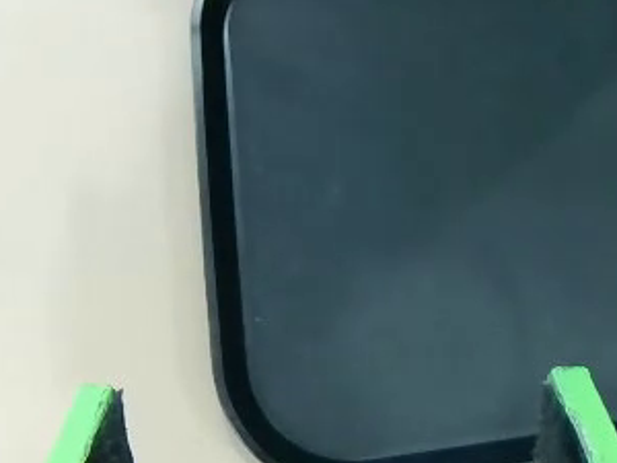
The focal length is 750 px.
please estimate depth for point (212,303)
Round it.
about 0.30 m

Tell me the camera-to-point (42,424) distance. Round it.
about 0.30 m

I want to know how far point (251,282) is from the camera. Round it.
about 0.32 m

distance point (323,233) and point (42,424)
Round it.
about 0.15 m

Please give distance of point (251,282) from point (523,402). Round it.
about 0.13 m

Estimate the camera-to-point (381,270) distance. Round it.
about 0.32 m

